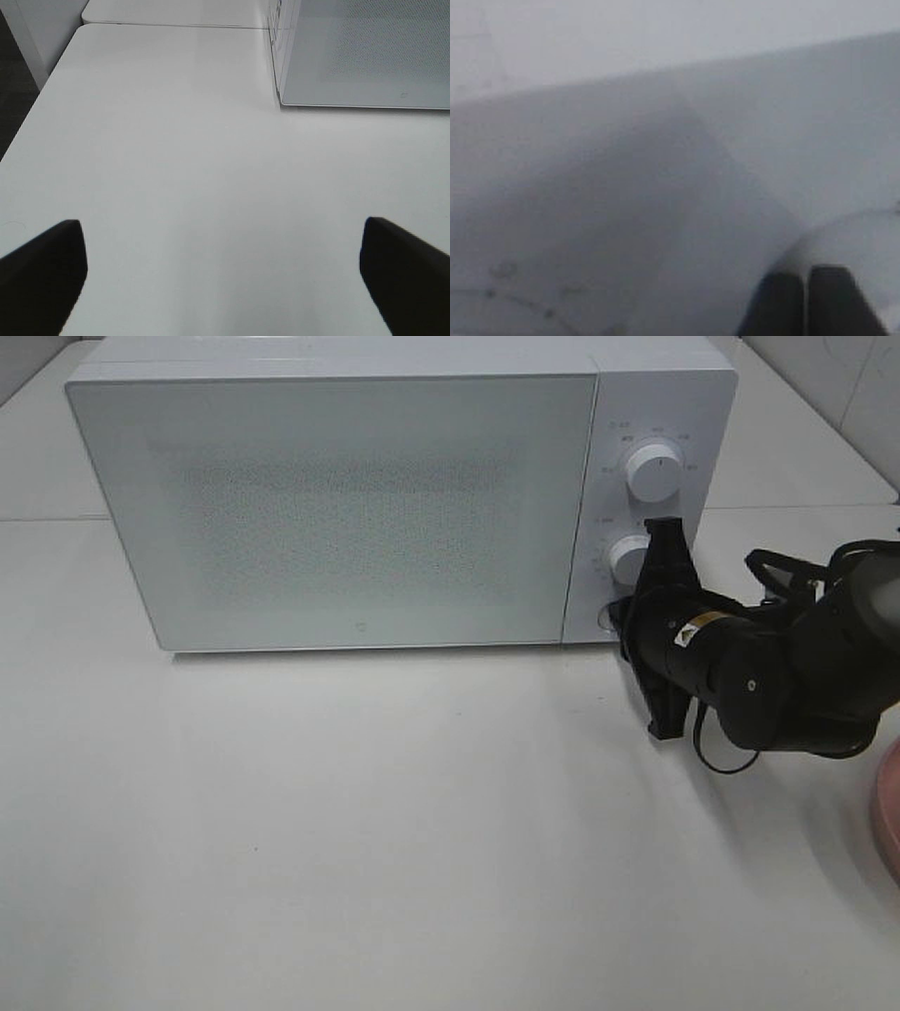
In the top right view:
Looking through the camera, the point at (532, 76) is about 9.4 centimetres away.
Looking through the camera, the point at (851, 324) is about 9.8 centimetres away.
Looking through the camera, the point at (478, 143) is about 9.1 centimetres away.
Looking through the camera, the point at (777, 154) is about 10.7 centimetres away.
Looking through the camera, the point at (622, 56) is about 10.0 centimetres away.
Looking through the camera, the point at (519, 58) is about 9.8 centimetres away.
